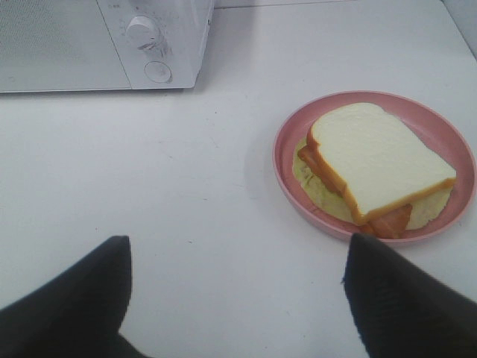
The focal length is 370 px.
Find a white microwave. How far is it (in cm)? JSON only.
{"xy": [62, 45], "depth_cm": 48.6}
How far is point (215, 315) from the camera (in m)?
0.34
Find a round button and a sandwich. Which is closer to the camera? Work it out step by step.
Round button: at (158, 71), depth ≈ 50.9 cm
Sandwich: at (363, 167), depth ≈ 37.0 cm
Compare the depths: 37.0 < 50.9
Answer: sandwich
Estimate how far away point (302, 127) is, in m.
0.46
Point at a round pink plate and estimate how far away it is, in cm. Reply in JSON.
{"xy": [429, 126], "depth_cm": 44.0}
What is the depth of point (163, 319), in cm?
34.6
